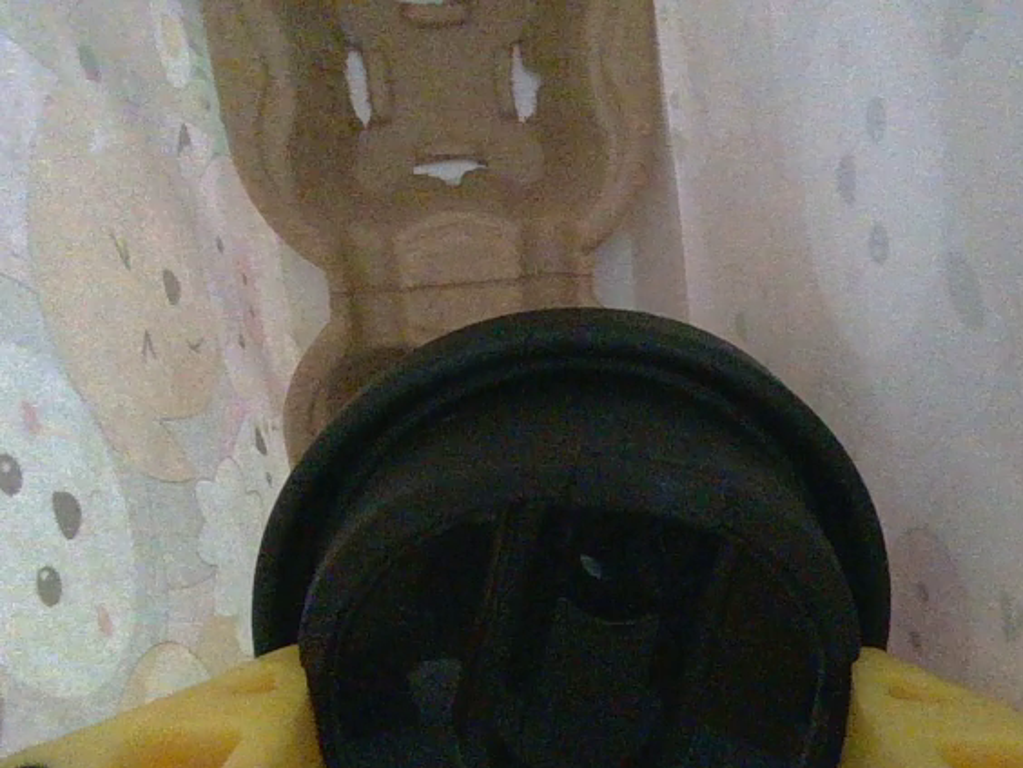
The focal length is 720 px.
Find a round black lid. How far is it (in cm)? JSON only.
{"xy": [574, 563], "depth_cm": 7.5}
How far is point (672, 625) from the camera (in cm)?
7.7
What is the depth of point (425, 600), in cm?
7.6
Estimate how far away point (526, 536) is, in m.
0.07
